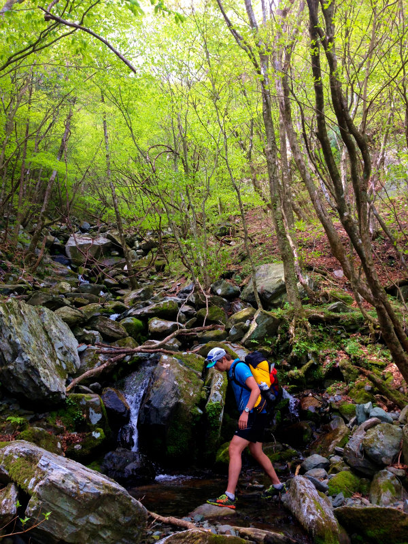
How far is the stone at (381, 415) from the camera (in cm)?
536.3
